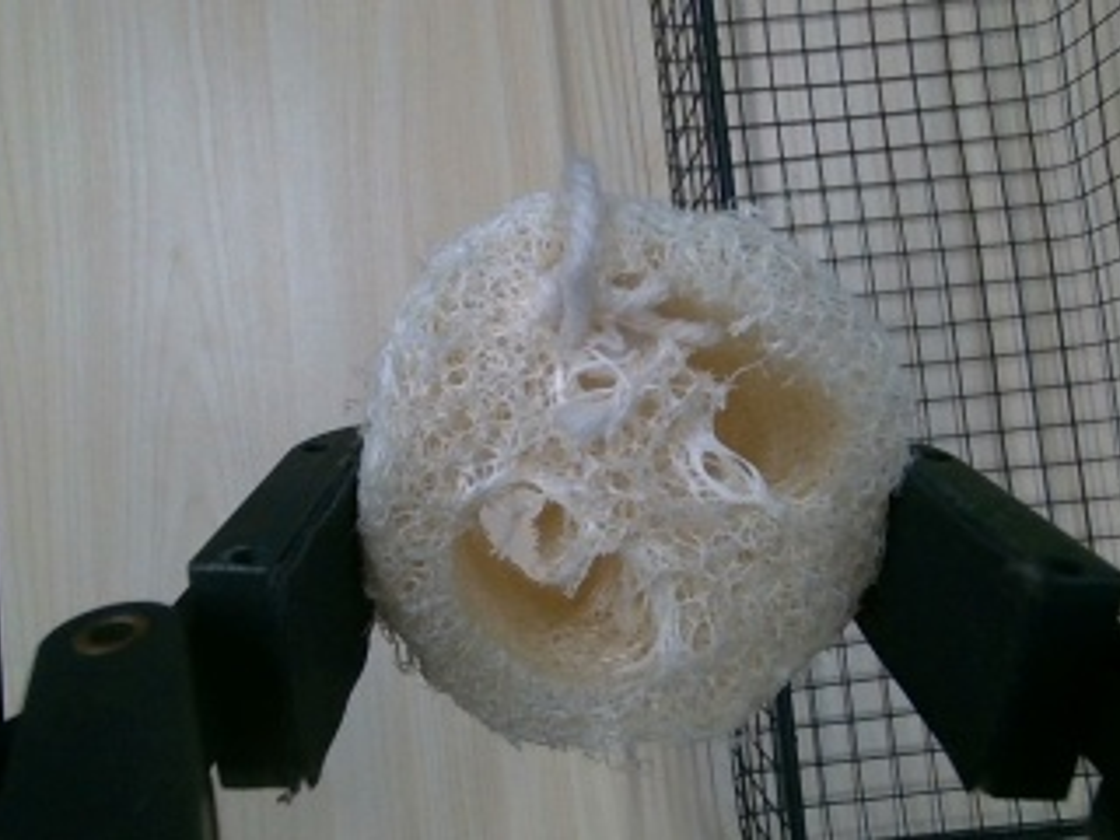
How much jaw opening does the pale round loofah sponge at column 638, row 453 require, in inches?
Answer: roughly 2.0 inches
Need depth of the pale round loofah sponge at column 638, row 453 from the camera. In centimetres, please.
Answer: roughly 6.8 centimetres
